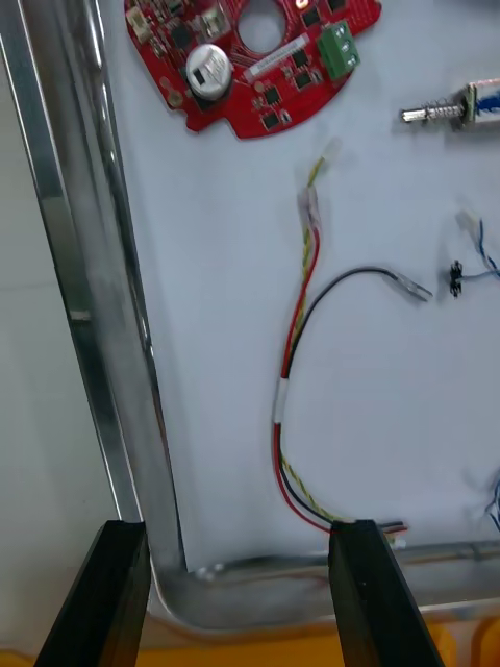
Looking through the camera, the spot at pixel column 76, row 562 is about 230 millimetres away.
Between the spot at pixel column 223, row 527 and the spot at pixel column 128, row 266, the nearer to the camera turns out to be the spot at pixel column 128, row 266.
From the viewpoint of this photo, the spot at pixel column 83, row 166 is 157 millimetres away.
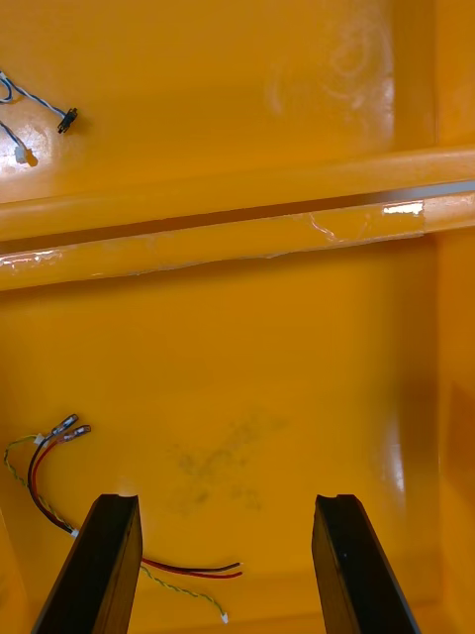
Looking through the camera, the spot at pixel column 377, row 506 is about 265 millimetres away.
Between the spot at pixel column 436, row 361 and the spot at pixel column 125, row 263, the nearer to the camera turns out to be the spot at pixel column 125, row 263.
From the viewpoint of this photo, the spot at pixel column 364, row 272 is 231 millimetres away.
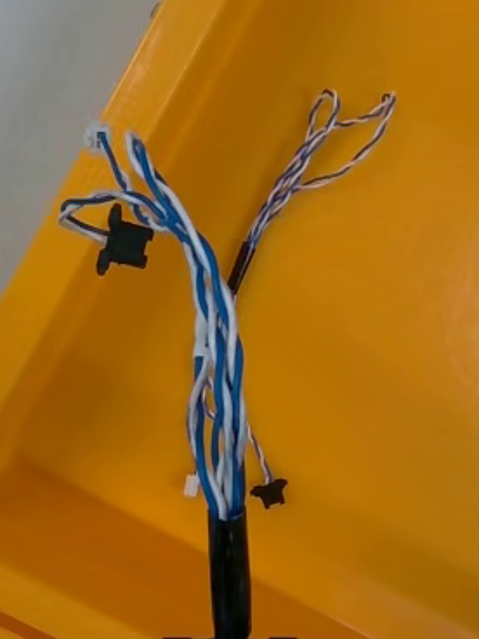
Looking through the camera, the spot at pixel column 249, row 191 is about 261 millimetres away.
Between the spot at pixel column 136, row 70 and the spot at pixel column 316, row 6, the nearer to the camera turns out to be the spot at pixel column 136, row 70.
From the viewpoint of this photo, the spot at pixel column 448, row 499 is 288 millimetres away.
